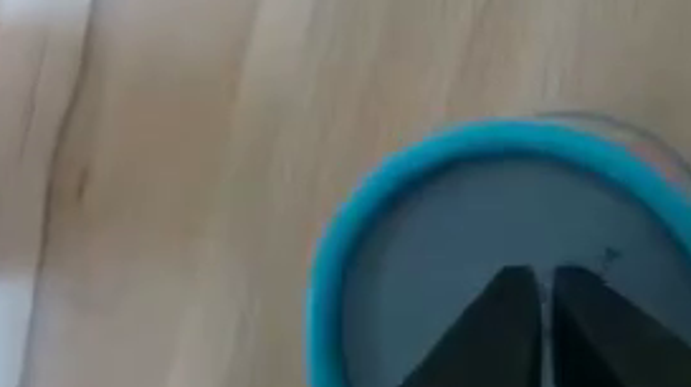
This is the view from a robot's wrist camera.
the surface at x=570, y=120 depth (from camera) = 156 millimetres
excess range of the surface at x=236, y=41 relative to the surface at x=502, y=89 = 73 millimetres
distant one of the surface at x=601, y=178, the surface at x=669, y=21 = the surface at x=669, y=21
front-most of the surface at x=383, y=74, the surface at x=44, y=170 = the surface at x=383, y=74
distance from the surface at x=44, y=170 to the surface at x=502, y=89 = 161 millimetres
